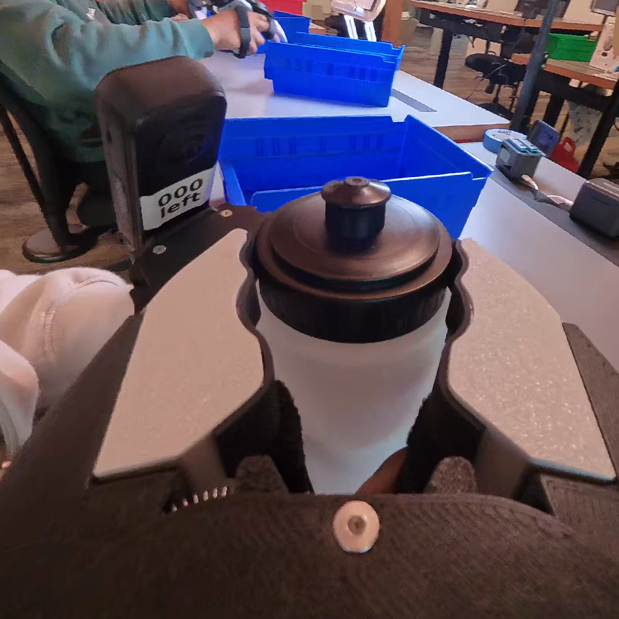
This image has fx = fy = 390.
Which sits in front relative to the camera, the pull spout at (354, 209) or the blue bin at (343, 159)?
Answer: The pull spout.
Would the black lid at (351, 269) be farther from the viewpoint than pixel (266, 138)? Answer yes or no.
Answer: No.
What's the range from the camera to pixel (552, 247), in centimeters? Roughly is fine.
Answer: 48 centimeters.
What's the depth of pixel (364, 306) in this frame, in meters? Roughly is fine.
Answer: 0.11 meters.
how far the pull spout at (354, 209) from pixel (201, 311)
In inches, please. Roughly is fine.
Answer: 2 inches.
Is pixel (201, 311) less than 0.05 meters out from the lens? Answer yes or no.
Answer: No.
